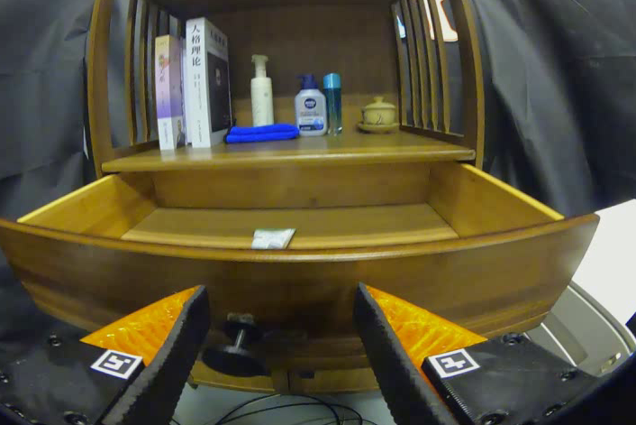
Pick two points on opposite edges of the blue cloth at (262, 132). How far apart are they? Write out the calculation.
Actual span ≈ 13.3 cm
Endpoints: (226, 135), (298, 130)
Apparent span = sqrt((298 - 226)^2 + (135 - 130)^2) = 72 px
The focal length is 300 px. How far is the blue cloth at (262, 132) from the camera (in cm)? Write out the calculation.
Depth = focal length * actual span / apparent span = 300 * 13.3 / 72 = 55.4 cm
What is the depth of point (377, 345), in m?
0.096
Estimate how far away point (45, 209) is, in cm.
24.7
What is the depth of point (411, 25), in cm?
49.5
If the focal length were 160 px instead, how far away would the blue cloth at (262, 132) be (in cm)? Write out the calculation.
Depth = focal length * actual span / apparent span = 160 * 13.3 / 72 = 29.6 cm
